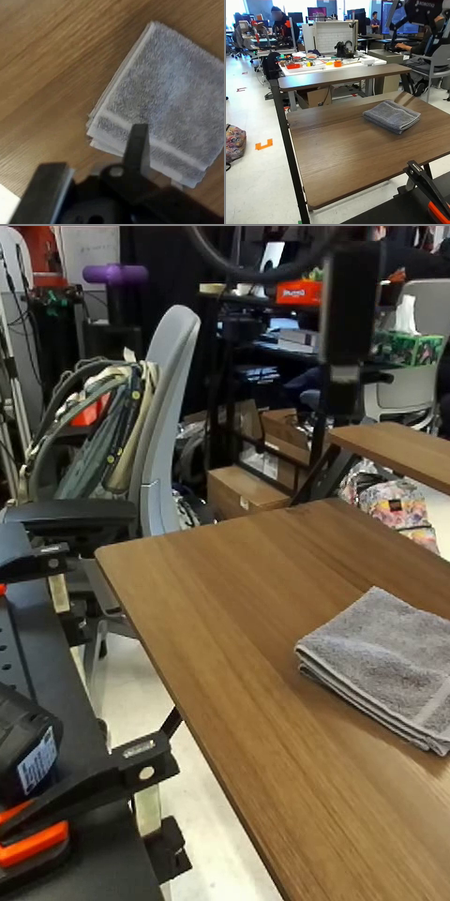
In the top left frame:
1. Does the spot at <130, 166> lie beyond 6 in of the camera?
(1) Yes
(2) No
(2)
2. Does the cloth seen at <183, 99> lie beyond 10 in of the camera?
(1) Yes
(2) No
(1)
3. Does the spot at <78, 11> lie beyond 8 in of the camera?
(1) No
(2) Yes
(2)
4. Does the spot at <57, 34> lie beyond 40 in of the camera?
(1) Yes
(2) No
(2)
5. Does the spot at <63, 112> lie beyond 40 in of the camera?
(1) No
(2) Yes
(1)
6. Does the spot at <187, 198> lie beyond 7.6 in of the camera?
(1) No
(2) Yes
(1)
